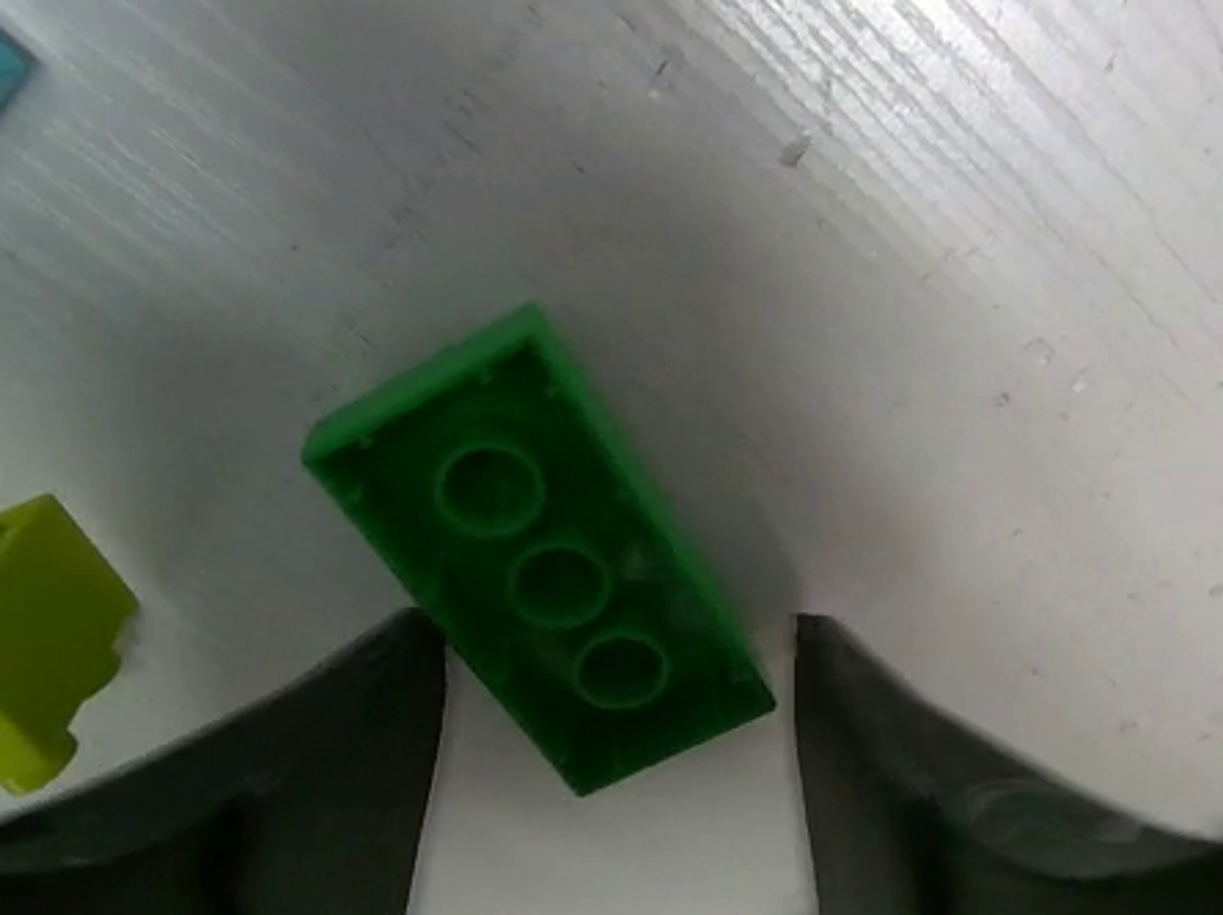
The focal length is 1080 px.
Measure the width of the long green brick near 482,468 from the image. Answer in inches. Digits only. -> 1.3
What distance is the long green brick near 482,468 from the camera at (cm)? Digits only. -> 13.0
